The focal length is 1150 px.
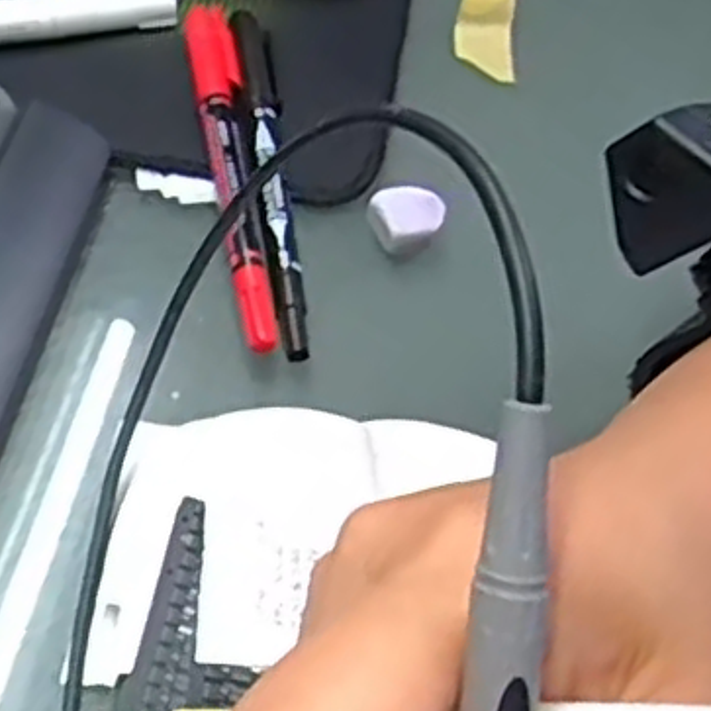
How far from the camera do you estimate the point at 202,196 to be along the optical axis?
0.343 m

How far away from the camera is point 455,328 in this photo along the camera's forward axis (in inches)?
13.02

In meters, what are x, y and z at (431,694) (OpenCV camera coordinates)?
(0.009, 0.046, 0.163)

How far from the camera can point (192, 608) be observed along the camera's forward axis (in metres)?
0.244

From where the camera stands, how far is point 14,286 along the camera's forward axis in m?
0.300

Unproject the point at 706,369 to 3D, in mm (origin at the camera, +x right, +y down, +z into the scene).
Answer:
(71, 2, 253)

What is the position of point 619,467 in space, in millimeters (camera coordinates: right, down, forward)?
(44, 19, 208)

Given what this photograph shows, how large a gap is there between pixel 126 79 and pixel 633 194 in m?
0.176

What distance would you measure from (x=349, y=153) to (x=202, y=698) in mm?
185

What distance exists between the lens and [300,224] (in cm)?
33.3

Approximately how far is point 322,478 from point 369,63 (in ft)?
0.611

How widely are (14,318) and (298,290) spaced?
3.08 inches

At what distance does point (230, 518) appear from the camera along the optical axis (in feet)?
0.829

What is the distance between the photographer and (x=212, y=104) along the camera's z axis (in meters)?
0.354

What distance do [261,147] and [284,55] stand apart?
0.164 feet

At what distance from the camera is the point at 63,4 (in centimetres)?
37.0

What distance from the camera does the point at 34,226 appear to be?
314 mm

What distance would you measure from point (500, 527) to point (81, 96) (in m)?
0.253
